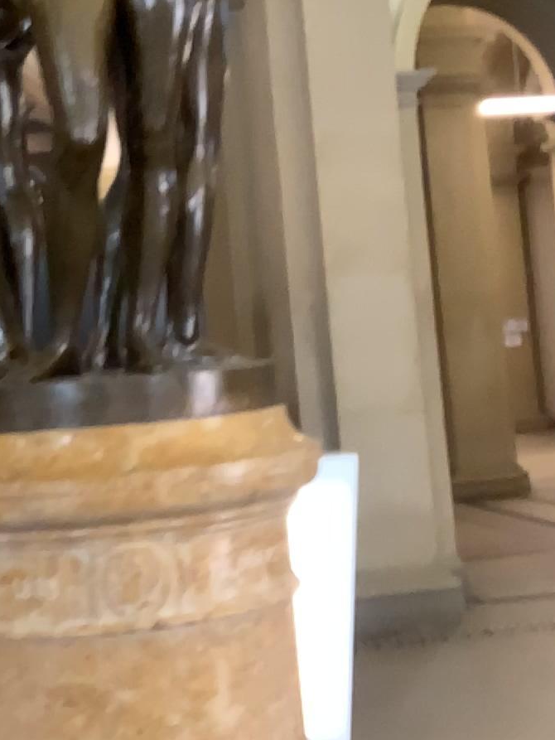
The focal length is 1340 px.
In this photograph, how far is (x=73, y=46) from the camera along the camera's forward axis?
1.48 m

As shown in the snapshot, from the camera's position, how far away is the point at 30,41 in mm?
1502

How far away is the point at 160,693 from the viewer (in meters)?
1.51

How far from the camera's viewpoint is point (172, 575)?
1.52 metres

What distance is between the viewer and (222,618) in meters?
1.55

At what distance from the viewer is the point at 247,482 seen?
1542 mm

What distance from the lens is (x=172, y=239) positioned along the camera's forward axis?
65.9 inches

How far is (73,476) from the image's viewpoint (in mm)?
1487
